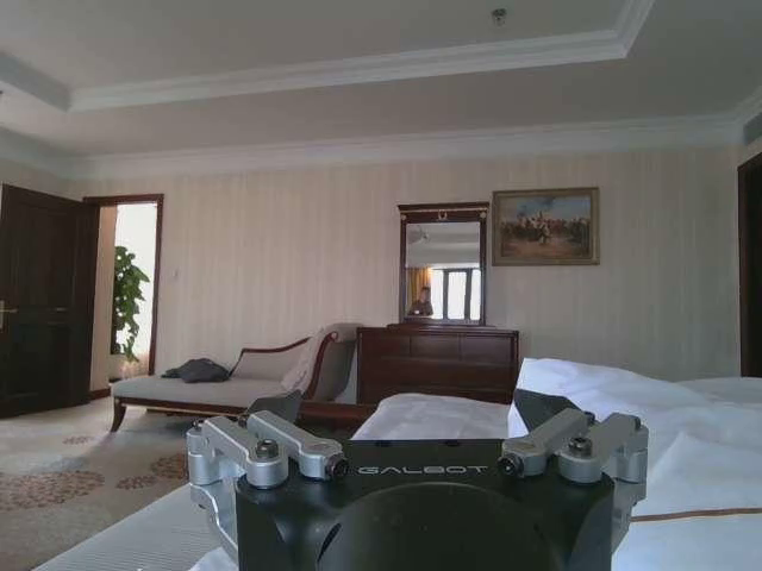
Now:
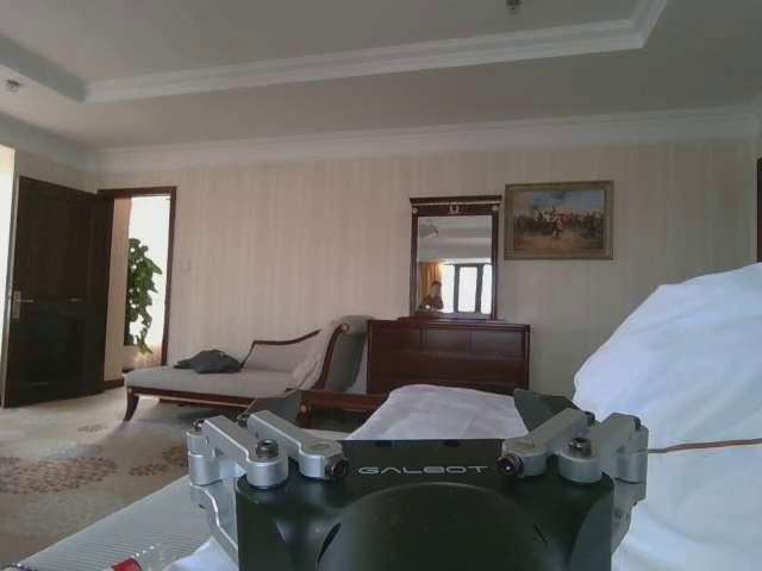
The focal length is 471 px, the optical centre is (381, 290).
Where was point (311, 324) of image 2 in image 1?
[300, 331]
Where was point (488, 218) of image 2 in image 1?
[476, 224]
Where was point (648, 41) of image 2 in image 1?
[630, 51]
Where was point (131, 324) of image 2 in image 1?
[118, 332]
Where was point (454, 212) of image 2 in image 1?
[442, 219]
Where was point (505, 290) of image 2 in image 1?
[494, 296]
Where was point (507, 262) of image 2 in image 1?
[495, 268]
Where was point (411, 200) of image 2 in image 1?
[399, 207]
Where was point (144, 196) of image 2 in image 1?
[131, 204]
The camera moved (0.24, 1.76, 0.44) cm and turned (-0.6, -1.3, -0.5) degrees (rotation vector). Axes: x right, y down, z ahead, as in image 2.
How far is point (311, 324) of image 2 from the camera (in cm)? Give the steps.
In image 1: (300, 331)
Lens distortion: small
With the camera's turn undone = (300, 331) rotated by (0.6, 1.3, 0.5) degrees = (311, 325)
Shift in y = 325 - 324 = 1 px, too small to triangulate
Depth by eye ≈ 404.0 cm
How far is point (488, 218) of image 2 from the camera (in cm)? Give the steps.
In image 1: (476, 224)
Lens distortion: small
With the camera's turn undone = (476, 224) rotated by (0.6, 1.3, 0.5) degrees = (488, 220)
Shift in y = 220 - 218 = 2 px, too small to triangulate
Depth by eye ≈ 367.9 cm
